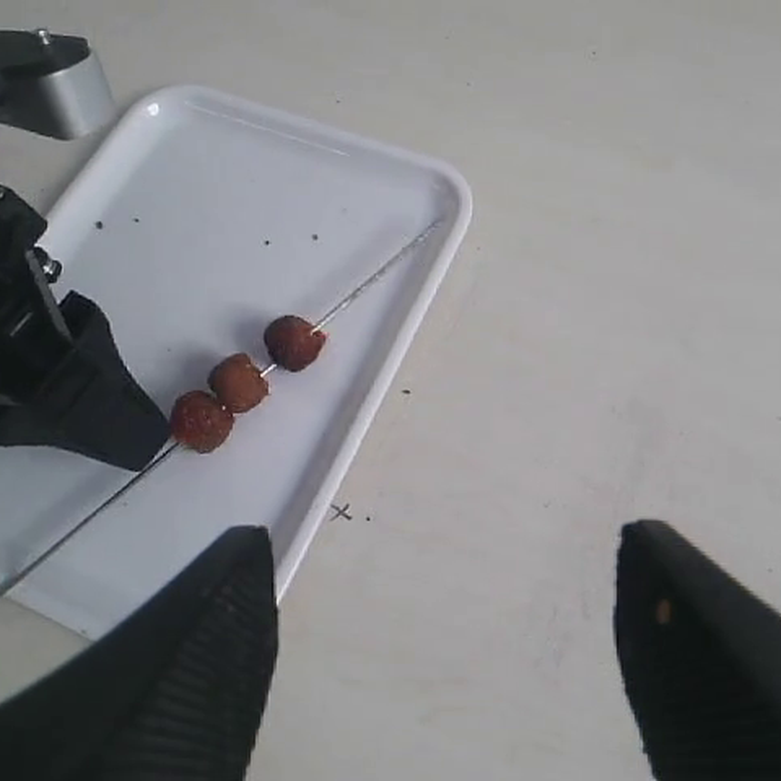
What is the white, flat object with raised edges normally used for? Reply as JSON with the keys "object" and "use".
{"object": "tray", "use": "holding, carrying or serving food and other items"}
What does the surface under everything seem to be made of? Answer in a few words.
Pale wood, possibly plywood
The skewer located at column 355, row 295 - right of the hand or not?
no
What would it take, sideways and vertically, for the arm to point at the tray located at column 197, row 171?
123 millimetres left; 19 millimetres up
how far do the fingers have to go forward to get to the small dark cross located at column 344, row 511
193 millimetres
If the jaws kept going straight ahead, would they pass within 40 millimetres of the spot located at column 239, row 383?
no
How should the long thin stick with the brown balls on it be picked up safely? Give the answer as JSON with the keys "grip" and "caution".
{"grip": "hold it firmly by a bare part of the stick, away from the balls", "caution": "keep the ends away from people, as they may be sharp, and avoid squashing the balls"}
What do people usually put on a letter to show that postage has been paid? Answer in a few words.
A postage stamp
